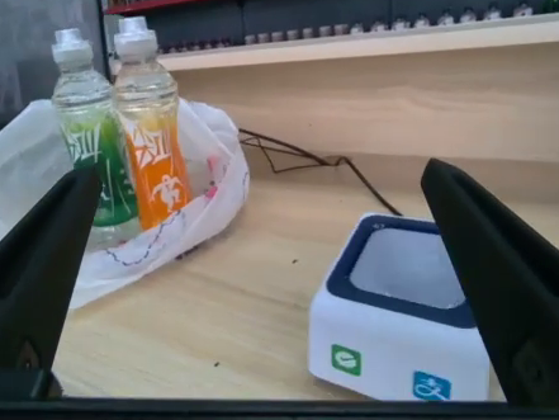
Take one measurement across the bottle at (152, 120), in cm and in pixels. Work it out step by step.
Physical size ~ 5.4 cm
Endpoints: (123, 125), (177, 116)
Size in the image = sqrt((177 - 123)**2 + (125 - 116)**2) = 55 px
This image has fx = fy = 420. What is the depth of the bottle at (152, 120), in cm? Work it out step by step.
Depth = focal length * physical size / size in the image = 420 * 5.4 / 55 = 41.2 cm
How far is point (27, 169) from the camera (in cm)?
50.7
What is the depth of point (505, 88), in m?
0.518
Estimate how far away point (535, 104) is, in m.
0.510
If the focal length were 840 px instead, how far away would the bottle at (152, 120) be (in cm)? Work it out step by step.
Depth = focal length * physical size / size in the image = 840 * 5.4 / 55 = 82.5 cm
